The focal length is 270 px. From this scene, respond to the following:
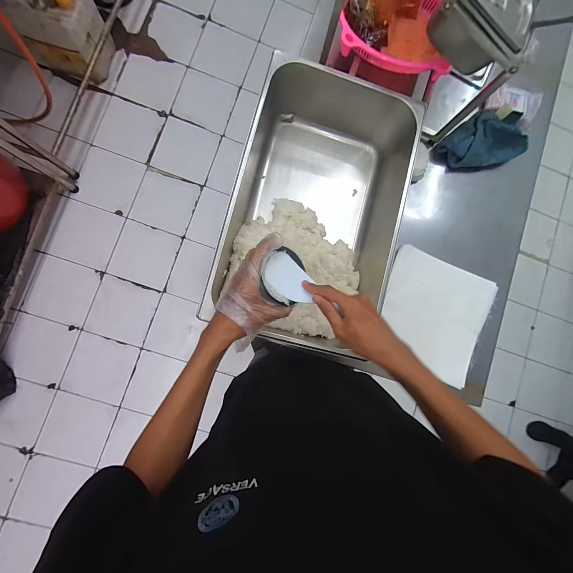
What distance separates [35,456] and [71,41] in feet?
6.19

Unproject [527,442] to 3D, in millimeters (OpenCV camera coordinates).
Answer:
(1384, 897, 1573)

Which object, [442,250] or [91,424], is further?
[91,424]

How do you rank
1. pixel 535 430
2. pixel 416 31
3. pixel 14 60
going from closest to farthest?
pixel 416 31 < pixel 14 60 < pixel 535 430

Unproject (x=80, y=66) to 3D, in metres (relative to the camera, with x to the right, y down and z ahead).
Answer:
(-1.011, -1.081, 1.345)

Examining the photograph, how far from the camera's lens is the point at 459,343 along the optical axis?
0.66 metres

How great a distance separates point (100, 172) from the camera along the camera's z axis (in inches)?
56.65

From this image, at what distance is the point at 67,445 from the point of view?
1326 millimetres

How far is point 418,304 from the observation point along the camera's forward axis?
0.65 meters

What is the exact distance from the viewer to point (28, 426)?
130.7 cm

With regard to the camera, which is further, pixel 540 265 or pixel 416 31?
pixel 540 265

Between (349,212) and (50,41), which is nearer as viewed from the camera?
(349,212)

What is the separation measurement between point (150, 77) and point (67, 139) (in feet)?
1.78

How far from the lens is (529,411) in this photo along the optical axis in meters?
1.64

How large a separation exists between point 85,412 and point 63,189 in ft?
3.58

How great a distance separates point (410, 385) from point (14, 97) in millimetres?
2180

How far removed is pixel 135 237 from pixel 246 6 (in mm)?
1435

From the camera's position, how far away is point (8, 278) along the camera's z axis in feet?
3.95

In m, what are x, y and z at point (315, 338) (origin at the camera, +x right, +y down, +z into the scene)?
(0.061, 0.108, 0.571)

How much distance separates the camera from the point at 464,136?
673mm

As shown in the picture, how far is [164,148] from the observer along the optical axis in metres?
1.45

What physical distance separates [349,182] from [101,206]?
55.61 inches

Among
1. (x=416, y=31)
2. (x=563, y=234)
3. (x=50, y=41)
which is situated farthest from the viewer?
(x=563, y=234)
